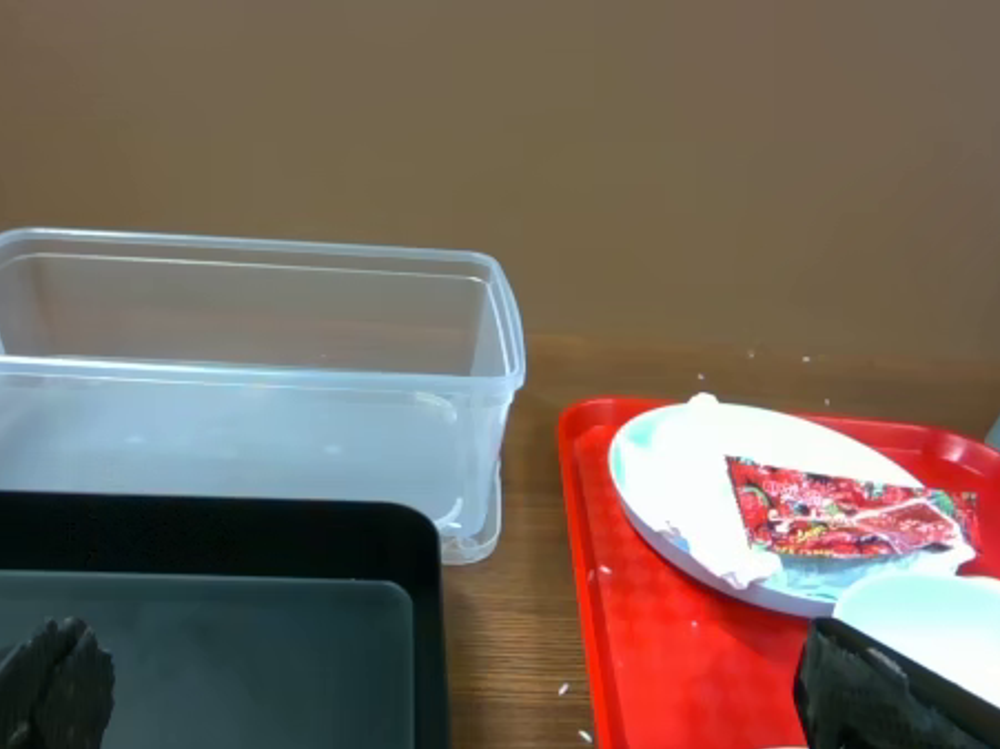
left or right from the fingertips to the red tray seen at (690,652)	right
TCP approach offset of the red tray	167 millimeters
